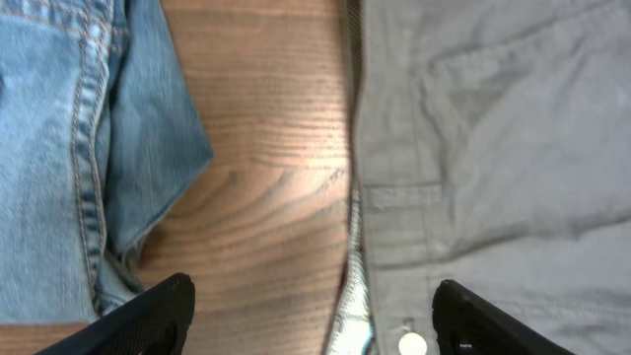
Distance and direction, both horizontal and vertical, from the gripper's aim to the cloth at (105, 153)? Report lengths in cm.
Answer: Left 9.4 cm; up 1.9 cm.
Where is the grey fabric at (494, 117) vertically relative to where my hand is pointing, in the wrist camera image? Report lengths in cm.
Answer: Up 1.7 cm.
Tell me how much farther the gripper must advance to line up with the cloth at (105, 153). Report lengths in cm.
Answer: 6.3 cm.
